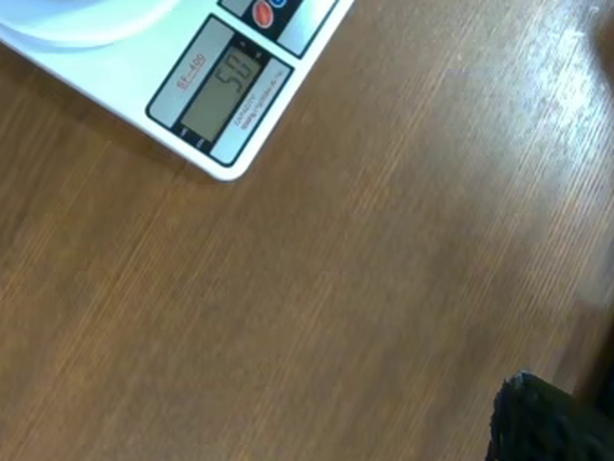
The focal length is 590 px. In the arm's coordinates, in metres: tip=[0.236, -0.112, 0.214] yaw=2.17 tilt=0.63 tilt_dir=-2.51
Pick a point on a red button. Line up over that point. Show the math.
Red button: at (262, 11)
Going straight down, the gripper lands at: (235, 327)
Gap right in the image ~ 0.014 m
Gap up in the image ~ 0.173 m
Image right, in the arm's axes = (cos(yaw), sin(yaw)) = (cos(2.17), sin(2.17)) = (-0.564, 0.826)
Image up, in the arm's axes = (-sin(yaw), cos(yaw)) = (-0.826, -0.564)
Move = gap right * image right + gap up * image up = 0.014 * (-0.564, 0.826) + 0.173 * (-0.826, -0.564) = (-0.151, -0.086) m
Target = tip + move = (0.236, -0.112) + (-0.151, -0.086) = (0.085, -0.198) m
Length of the move = sqrt((-0.151)**2 + (-0.086)**2) = 0.174 m
Lined up already (within 0.02 m)? 0.174 >= 0.02, so no
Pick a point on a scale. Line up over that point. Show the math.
Scale: at (190, 47)
Going straight down, the gripper lands at: (235, 327)
Gap right in the image ~ -0.025 m
Gap up in the image ~ 0.149 m
Image right, in the arm's axes = (cos(yaw), sin(yaw)) = (cos(2.17), sin(2.17)) = (-0.564, 0.826)
Image up, in the arm's axes = (-sin(yaw), cos(yaw)) = (-0.826, -0.564)
Move = gap right * image right + gap up * image up = -0.025 * (-0.564, 0.826) + 0.149 * (-0.826, -0.564) = (-0.109, -0.105) m
Target = tip + move = (0.236, -0.112) + (-0.109, -0.105) = (0.127, -0.217) m
Length of the move = sqrt((-0.109)**2 + (-0.105)**2) = 0.151 m
Lined up already (within 0.02 m)? 0.151 >= 0.02, so no
